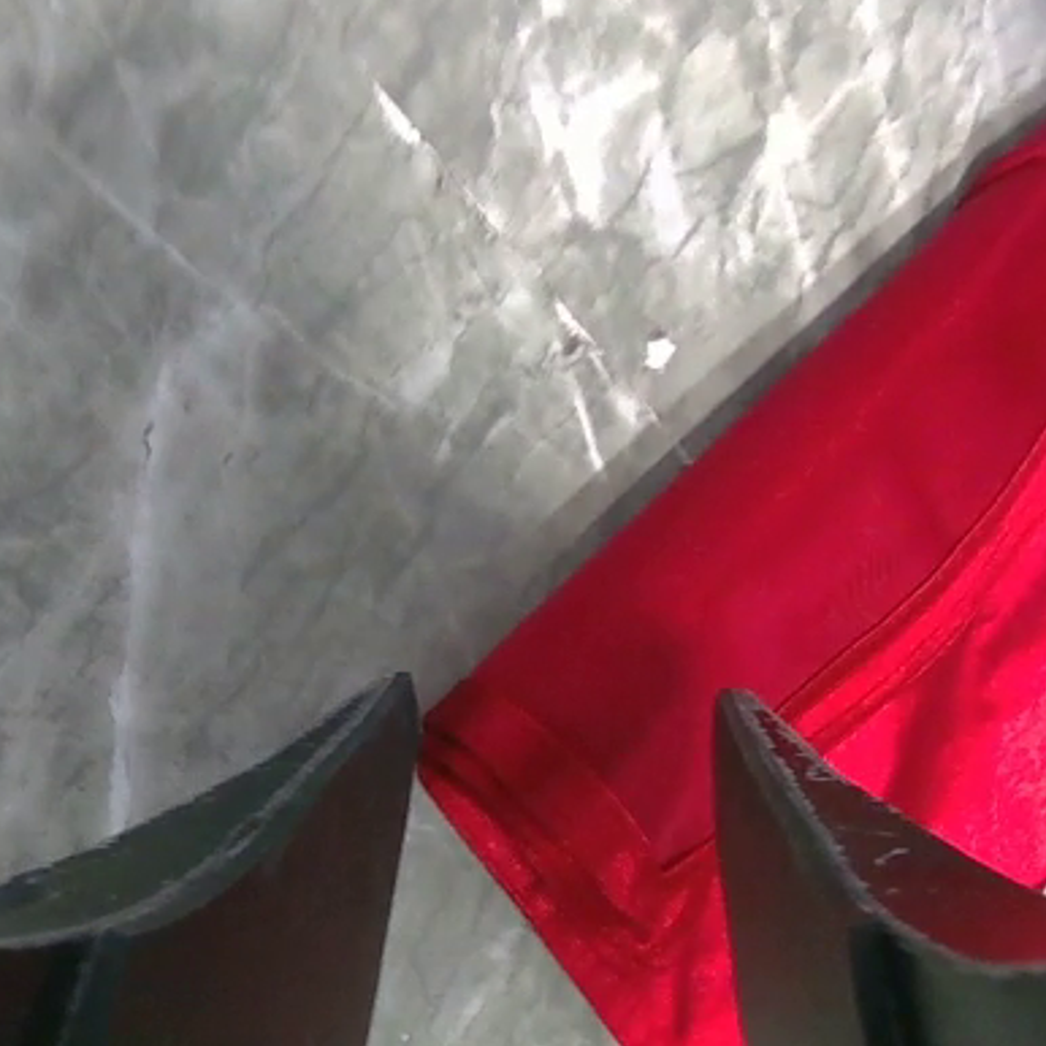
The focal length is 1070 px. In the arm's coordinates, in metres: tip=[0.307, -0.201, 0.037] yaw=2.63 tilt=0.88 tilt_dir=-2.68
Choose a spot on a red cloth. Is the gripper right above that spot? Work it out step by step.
Red cloth: at (995, 524)
Going straight down, the gripper lands at: (502, 683)
Offset right in the image ≈ 0.116 m
Offset up in the image ≈ 0.018 m
Image right, in the arm's axes = (cos(yaw), sin(yaw)) = (cos(2.63), sin(2.63)) = (-0.872, 0.490)
Image up, in the arm's axes = (-sin(yaw), cos(yaw)) = (-0.490, -0.872)
Move = offset right * image right + offset up * image up = 0.116 * (-0.872, 0.490) + 0.018 * (-0.490, -0.872) = (-0.110, 0.041) m
Goal = tip + move = (0.307, -0.201) + (-0.110, 0.041) = (0.197, -0.160) m
Distance to move = sqrt((-0.110)^2 + 0.041^2) = 0.117 m
Lined up (within 0.02 m)? 0.117 >= 0.02, so no
